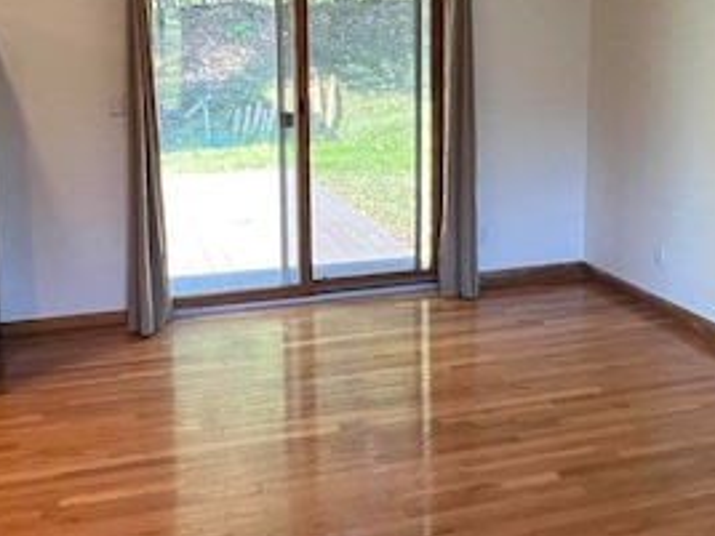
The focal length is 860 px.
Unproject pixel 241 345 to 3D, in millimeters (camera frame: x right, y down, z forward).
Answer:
(-608, 380, 4528)

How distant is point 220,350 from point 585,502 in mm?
2061

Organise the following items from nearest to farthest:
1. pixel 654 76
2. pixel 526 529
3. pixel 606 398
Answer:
pixel 526 529 < pixel 606 398 < pixel 654 76

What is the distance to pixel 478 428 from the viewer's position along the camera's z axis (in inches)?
142

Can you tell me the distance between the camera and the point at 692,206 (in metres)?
4.63

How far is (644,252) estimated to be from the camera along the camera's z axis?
16.7 ft

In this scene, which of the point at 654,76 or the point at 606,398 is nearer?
the point at 606,398

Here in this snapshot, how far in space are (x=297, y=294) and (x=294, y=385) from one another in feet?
4.16

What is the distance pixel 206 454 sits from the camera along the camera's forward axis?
339 centimetres

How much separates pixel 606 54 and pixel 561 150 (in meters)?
0.67

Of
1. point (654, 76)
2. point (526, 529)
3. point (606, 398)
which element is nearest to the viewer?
point (526, 529)

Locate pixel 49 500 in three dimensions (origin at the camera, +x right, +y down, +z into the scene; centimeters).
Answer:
(-107, 79, 308)

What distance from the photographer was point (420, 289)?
545cm

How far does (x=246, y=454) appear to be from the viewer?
3.39 m

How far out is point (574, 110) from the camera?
5431 millimetres

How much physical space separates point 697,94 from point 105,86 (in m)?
3.12

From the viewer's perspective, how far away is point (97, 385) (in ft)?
13.2

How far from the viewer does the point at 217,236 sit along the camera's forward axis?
503cm

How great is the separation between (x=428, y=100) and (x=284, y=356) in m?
1.87

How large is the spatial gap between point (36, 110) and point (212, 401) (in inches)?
71.9

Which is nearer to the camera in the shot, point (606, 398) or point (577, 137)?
point (606, 398)

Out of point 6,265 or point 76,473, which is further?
point 6,265

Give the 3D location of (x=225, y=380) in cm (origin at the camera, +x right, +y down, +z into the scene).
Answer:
(-62, 50, 409)
